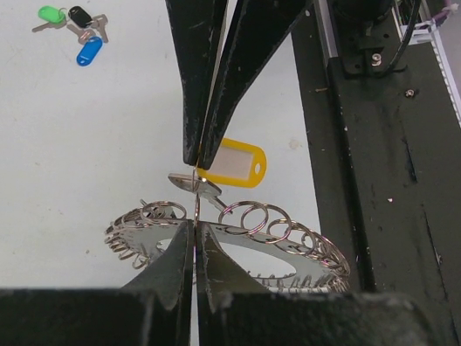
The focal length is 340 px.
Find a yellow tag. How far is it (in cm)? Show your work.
Pixel: (239, 165)
Opposite edges: (227, 184), (239, 141)
Apparent span = sqrt((239 - 227)^2 + (184 - 141)^2) = 45 px
Real span ≈ 2.3 cm
Depth = focal length * real span / apparent span = 340 * 2.3 / 45 = 17.4 cm
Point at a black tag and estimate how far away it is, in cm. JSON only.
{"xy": [79, 17], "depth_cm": 49.2}
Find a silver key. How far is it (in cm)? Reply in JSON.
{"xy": [202, 187], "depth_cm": 17.0}
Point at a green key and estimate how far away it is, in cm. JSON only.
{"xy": [52, 15], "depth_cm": 50.4}
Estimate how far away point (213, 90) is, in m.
0.119
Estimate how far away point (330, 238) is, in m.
0.345
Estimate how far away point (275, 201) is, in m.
0.363
